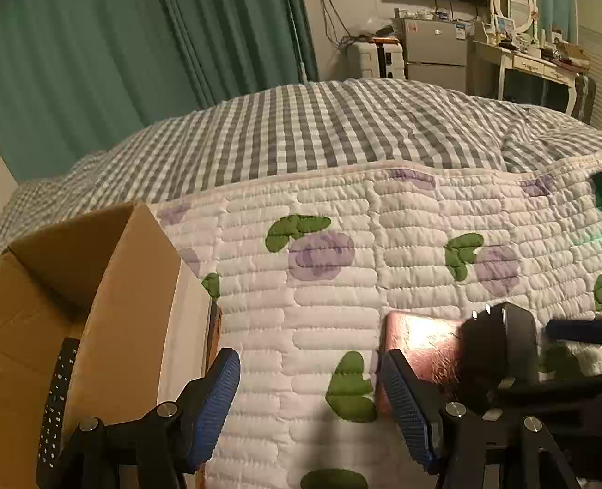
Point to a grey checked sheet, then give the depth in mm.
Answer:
[320, 122], 312 mm

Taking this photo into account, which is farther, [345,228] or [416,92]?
[416,92]

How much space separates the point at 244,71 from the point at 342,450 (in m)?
2.207

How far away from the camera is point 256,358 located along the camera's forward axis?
170 mm

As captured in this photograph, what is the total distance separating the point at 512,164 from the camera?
237mm

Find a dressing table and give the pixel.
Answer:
[532, 62]

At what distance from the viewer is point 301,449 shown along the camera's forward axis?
0.424ft

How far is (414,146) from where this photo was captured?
0.255 m

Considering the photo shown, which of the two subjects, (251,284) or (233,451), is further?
(251,284)

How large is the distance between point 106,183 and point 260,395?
36.2cm

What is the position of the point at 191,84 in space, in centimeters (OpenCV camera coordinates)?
(-80.8, -122.1, 177.7)

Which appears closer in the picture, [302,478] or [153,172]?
[302,478]

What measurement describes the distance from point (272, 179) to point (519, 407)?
0.244 m

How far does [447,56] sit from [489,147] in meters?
1.601

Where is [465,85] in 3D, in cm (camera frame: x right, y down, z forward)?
(103.0, -106.9, 140.6)

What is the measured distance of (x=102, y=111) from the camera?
0.961 m

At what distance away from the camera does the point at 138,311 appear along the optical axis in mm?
102

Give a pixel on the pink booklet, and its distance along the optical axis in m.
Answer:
[421, 348], 0.161 m

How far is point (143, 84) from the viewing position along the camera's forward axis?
1233 mm

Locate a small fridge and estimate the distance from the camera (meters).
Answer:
[436,53], 1.271 meters

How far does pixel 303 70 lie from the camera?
1.797 meters

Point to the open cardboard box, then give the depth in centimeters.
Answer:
(135, 288), 10.2 centimeters

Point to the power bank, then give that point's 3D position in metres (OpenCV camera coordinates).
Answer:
(502, 340), at (0.114, 0.050, 0.125)
